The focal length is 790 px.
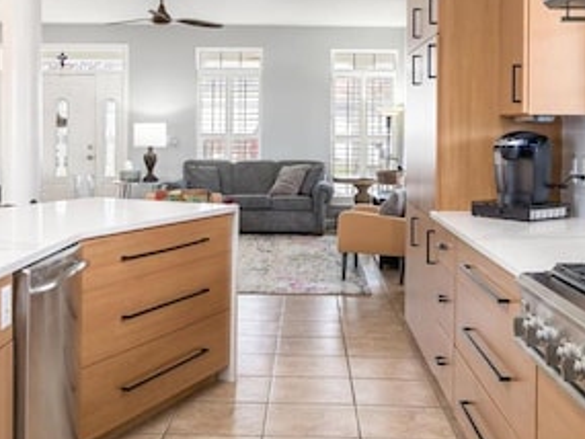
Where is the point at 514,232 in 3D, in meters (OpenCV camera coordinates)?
(0.79, 0.04, 2.86)

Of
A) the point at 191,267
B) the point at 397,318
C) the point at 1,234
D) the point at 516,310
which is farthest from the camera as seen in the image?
the point at 397,318

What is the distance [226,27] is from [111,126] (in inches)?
81.3

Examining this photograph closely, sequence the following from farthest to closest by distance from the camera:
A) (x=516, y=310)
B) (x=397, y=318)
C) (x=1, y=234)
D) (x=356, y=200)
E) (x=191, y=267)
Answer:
1. (x=356, y=200)
2. (x=397, y=318)
3. (x=191, y=267)
4. (x=1, y=234)
5. (x=516, y=310)

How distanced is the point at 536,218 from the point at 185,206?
1.63 meters

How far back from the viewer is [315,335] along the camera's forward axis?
487 cm

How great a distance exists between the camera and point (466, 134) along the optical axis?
3.78 metres

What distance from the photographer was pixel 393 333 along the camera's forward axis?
4.92m

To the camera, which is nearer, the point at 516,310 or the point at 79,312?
the point at 516,310

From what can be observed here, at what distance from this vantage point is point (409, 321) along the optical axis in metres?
4.67

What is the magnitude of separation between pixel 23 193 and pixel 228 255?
178cm

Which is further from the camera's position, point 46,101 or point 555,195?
point 46,101

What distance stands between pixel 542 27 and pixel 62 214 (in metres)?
2.14

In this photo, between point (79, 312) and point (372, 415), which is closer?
point (79, 312)

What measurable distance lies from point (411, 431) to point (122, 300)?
4.24 feet

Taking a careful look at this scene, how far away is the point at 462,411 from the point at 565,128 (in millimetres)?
1511

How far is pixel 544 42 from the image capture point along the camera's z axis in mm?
3222

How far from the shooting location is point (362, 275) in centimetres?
694

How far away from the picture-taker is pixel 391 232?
6.30m

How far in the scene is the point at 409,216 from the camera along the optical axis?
4.71 metres

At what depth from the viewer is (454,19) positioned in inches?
146

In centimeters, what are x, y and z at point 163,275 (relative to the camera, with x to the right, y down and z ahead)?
(-53, 23, 327)

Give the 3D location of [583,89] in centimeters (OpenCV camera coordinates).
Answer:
(120, -54, 325)
